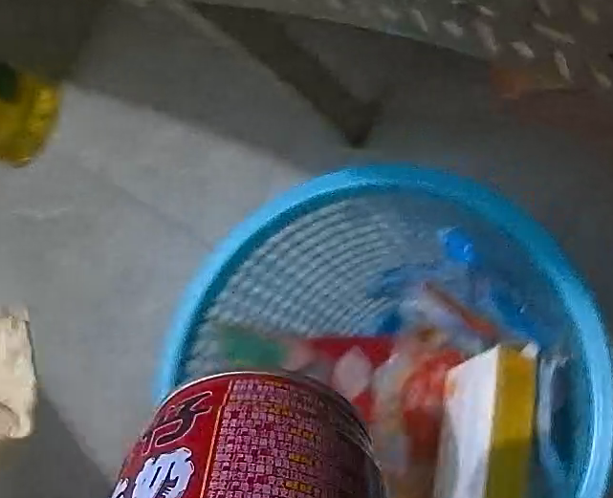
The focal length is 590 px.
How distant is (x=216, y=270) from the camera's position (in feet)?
1.141

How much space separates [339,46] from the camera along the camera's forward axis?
60.3 cm

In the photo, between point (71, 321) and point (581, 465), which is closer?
point (581, 465)

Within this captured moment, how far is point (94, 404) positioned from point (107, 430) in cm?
4.3

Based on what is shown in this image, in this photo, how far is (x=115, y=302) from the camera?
28.13 inches

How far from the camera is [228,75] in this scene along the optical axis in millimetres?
710

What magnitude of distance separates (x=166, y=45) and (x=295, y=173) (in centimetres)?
34.7

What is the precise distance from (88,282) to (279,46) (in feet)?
1.490

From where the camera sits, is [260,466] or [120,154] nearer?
[260,466]

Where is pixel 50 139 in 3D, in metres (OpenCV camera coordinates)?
(-0.423, -0.205, 0.926)

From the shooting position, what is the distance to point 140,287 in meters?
0.697

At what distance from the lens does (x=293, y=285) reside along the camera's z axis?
37.6 cm

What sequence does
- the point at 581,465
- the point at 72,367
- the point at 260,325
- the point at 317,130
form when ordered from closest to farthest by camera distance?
the point at 581,465 < the point at 260,325 < the point at 317,130 < the point at 72,367

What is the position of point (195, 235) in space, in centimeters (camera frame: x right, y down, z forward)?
(-12.5, -1.7, 66.6)

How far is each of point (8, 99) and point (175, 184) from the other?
402 millimetres

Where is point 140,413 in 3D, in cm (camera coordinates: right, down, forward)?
(-19.2, 18.7, 64.1)

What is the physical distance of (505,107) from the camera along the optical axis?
49.7 cm

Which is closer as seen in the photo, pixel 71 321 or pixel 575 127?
pixel 575 127

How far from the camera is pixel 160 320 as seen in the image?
26.07 inches

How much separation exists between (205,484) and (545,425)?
8.89 inches

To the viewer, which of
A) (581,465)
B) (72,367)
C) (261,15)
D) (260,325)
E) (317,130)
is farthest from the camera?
(72,367)

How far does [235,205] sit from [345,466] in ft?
1.823

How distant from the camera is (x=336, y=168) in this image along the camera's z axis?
22.95 inches
